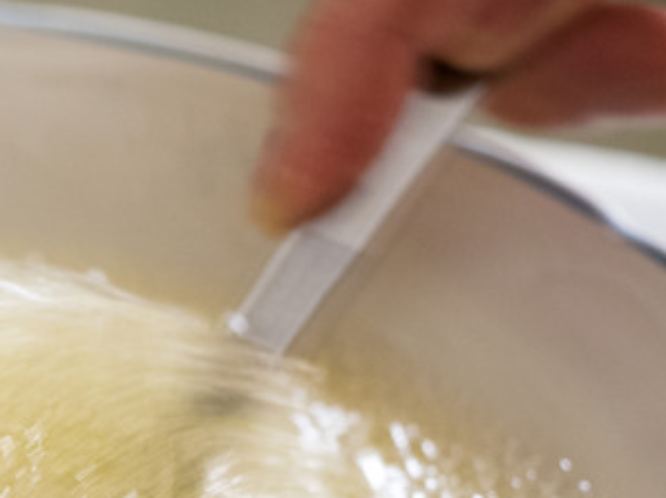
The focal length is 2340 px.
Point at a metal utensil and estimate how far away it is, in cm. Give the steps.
Location: (349, 219)
Endpoints: (249, 340), (470, 79)
Apparent span = sqrt((470 - 249)**2 + (340 - 79)**2) = 342 px
Real span ~ 6.5 cm
Depth = focal length * real span / apparent span = 2340 * 6.5 / 342 = 44.5 cm
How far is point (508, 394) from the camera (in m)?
0.462
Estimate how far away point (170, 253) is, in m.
0.510
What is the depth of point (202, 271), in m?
0.507
